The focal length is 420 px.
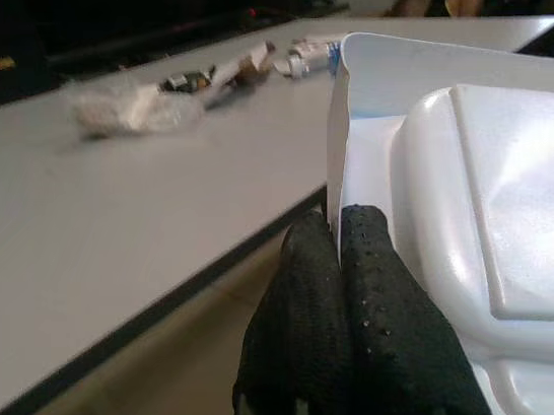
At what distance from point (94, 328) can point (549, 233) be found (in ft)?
0.805

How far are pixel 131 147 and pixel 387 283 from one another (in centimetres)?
46.1

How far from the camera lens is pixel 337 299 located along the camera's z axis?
6.3cm

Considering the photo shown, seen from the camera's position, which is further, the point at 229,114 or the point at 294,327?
the point at 229,114

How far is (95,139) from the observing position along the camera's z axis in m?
0.522

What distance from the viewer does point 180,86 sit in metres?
0.642

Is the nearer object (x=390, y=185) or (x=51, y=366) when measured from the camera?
(x=390, y=185)

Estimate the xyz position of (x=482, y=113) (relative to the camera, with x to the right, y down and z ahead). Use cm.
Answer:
(5.8, -2.6, 11.2)

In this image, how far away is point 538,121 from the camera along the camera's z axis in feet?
0.364

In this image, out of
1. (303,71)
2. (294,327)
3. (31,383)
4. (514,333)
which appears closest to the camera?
(294,327)

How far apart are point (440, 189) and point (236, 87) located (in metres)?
0.582

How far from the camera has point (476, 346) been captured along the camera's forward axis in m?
0.084

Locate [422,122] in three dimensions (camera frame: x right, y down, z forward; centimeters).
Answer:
(4.1, -2.4, 11.4)

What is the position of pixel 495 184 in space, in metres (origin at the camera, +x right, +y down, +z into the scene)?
(0.054, -0.006, 0.099)

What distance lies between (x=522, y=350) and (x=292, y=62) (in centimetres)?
60.1

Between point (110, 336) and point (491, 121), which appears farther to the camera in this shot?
point (110, 336)

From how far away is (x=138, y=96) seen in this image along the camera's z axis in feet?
1.846

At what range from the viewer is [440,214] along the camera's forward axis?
95 millimetres

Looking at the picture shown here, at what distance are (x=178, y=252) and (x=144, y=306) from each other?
2.10 inches

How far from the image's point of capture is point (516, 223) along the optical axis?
0.307 ft

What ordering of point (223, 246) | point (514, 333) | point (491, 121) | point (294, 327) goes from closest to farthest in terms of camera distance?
point (294, 327) → point (514, 333) → point (491, 121) → point (223, 246)

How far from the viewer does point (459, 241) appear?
0.091 metres

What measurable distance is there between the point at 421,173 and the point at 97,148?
46.6 centimetres
